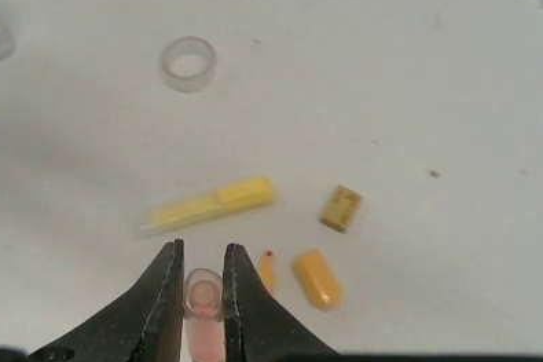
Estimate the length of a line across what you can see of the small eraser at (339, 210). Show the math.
Actual span ≈ 3.5 cm
Edge pixels: (331, 228), (350, 190)
Apparent span = sqrt((350 - 331)^2 + (228 - 190)^2) = 42 px
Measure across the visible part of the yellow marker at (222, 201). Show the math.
Actual span ≈ 11.0 cm
Edge pixels: (143, 222), (273, 188)
Apparent span = sqrt((273 - 143)^2 + (222 - 188)^2) = 134 px
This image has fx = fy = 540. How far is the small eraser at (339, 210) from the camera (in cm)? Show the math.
Depth = focal length * actual span / apparent span = 540 * 3.5 / 42 = 45.0 cm
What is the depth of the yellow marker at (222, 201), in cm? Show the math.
Depth = focal length * actual span / apparent span = 540 * 11.0 / 134 = 44.3 cm
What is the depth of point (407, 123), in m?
0.471
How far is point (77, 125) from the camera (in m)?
0.495
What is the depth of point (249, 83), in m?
0.500
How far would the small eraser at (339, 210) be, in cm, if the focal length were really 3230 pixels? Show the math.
Depth = focal length * actual span / apparent span = 3230 * 3.5 / 42 = 269.2 cm
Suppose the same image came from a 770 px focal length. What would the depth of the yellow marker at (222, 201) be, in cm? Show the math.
Depth = focal length * actual span / apparent span = 770 * 11.0 / 134 = 63.2 cm
